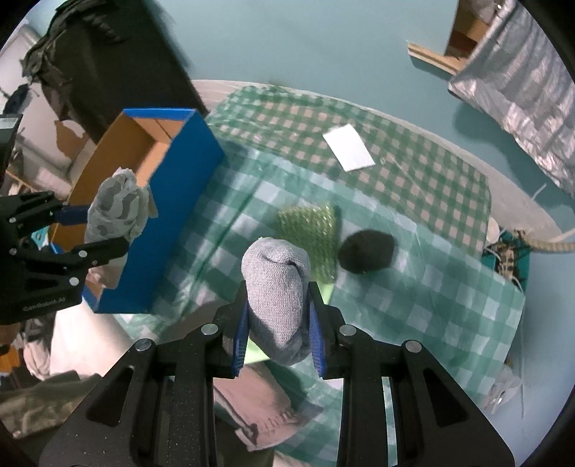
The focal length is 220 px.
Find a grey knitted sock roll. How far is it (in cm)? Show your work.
Pixel: (274, 266)
Endpoints: (248, 301), (305, 301)
Size in pixels = 305 - 248 = 57 px
Actual size ≈ 2.7 cm
Distance from the camera = focal length × actual size / size in pixels = 220 × 2.7 / 57 = 10.4 cm
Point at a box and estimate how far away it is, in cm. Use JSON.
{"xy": [170, 149], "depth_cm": 24.5}
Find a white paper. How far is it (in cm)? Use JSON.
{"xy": [346, 143], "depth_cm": 69.5}
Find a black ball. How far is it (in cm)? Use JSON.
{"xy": [368, 250], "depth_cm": 22.9}
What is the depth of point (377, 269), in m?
0.248
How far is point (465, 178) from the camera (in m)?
0.573
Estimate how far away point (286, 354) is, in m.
0.099
